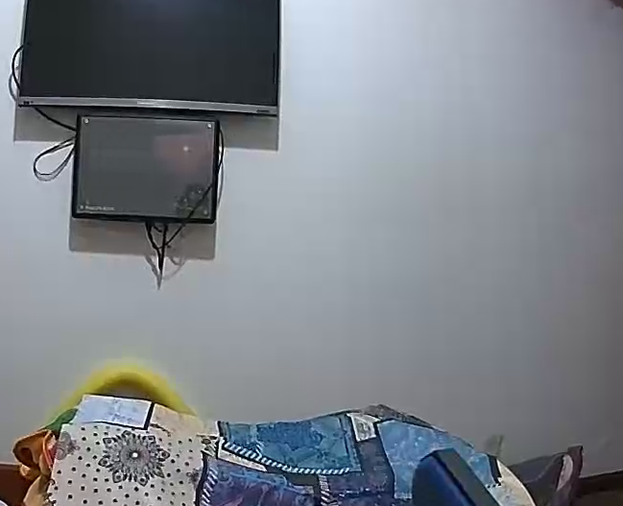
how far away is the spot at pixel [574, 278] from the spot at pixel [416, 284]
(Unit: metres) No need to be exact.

~0.67m

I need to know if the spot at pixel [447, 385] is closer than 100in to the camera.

Yes.

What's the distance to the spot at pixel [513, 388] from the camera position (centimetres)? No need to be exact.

About 197cm from the camera.

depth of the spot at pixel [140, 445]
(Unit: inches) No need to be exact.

Its depth is about 32in.

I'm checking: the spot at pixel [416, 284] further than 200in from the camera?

No.

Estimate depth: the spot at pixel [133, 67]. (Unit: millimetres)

The depth is 1526mm.

